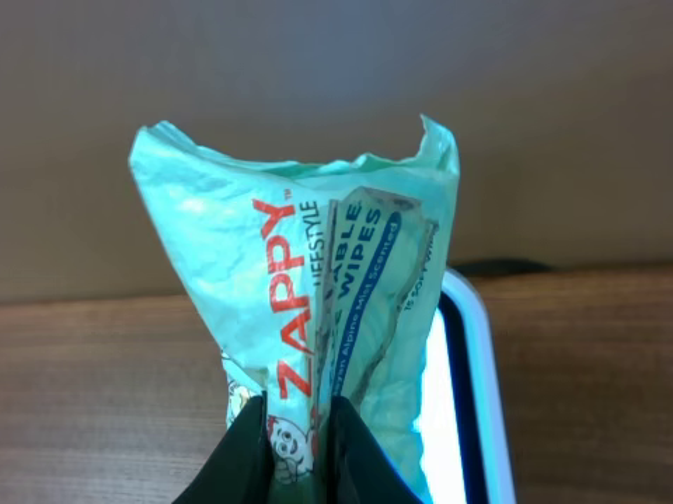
Which is closer: the lit scanner seen at column 460, row 392, point column 665, row 354? Tell me briefly.
Answer:
Should be the lit scanner seen at column 460, row 392.
Which is closer: point column 189, row 371, point column 626, row 21? Tell me briefly.
Answer:
Should be point column 626, row 21.
please estimate depth for point column 164, row 76
Tell me briefly.
Answer:
15.4 centimeters.
Checking: how far is point column 96, row 52 from my camera right now? Answer in a sentence.
Answer:
It's 14.6 centimeters away.
Point column 133, row 76 is less than 10 centimeters from camera, true? Write 1 for yes and 0 for no.
Answer:
0
Tell me the distance between the camera and point column 471, row 312. Tell me briefly.
Answer:
15.2 centimeters from the camera.
